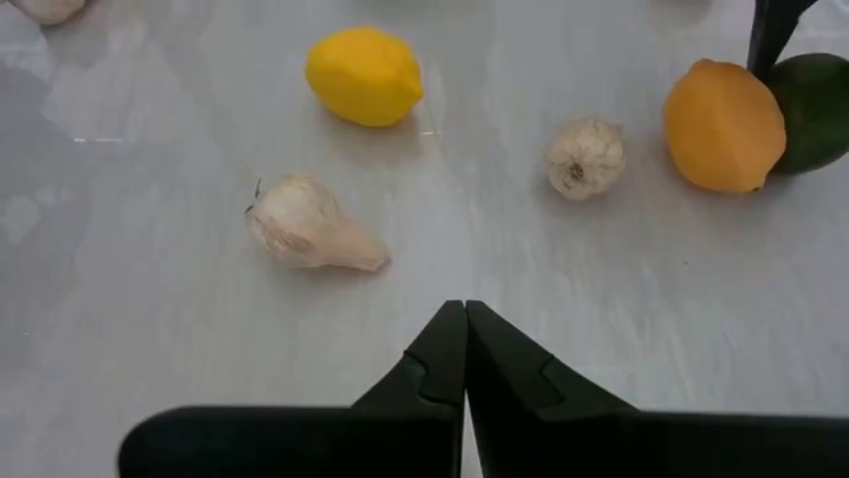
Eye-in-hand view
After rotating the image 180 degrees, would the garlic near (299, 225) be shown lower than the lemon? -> no
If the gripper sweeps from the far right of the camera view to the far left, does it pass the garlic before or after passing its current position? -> after
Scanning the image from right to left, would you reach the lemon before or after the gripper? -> after
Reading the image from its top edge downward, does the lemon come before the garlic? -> yes
